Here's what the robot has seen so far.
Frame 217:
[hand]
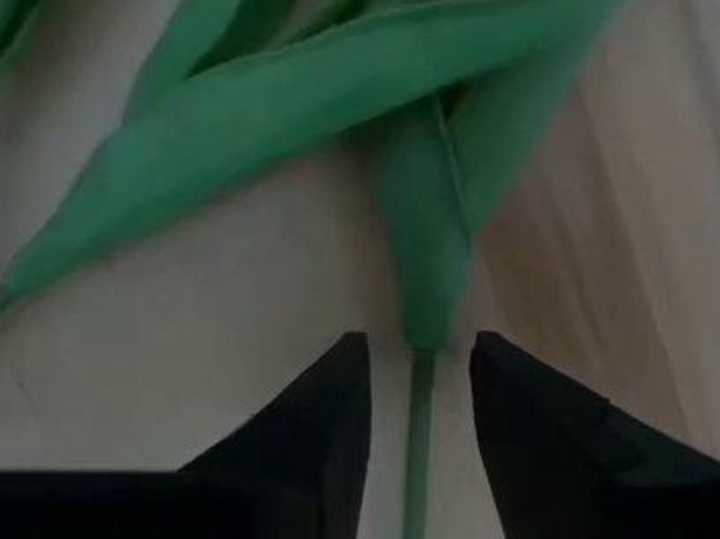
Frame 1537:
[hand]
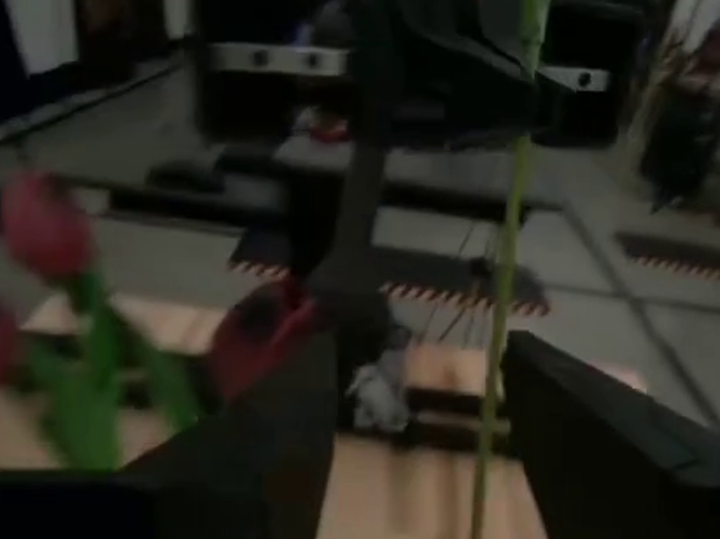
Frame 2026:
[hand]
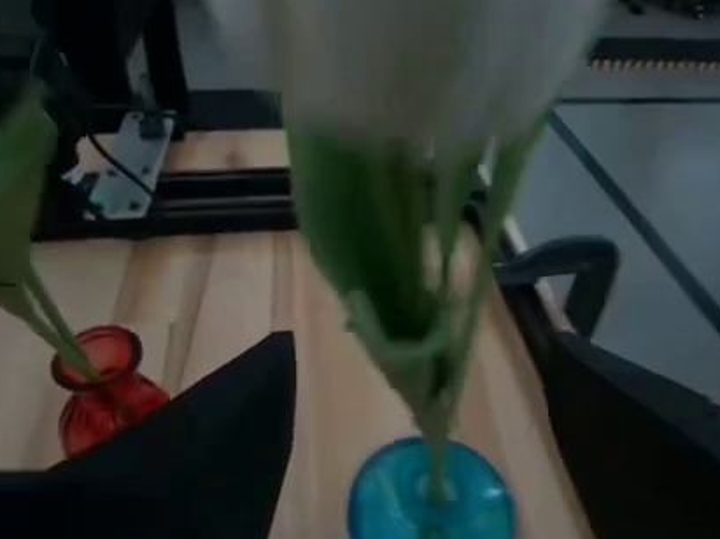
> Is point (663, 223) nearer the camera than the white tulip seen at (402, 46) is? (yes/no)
no
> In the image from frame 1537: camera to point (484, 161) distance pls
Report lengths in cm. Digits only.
99.1
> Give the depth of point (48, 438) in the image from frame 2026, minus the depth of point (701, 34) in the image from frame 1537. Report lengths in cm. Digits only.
-401.4
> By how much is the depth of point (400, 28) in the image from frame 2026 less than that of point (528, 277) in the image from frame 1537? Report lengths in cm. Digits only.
270.8
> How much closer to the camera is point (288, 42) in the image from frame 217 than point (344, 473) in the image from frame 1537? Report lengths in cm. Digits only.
43.2
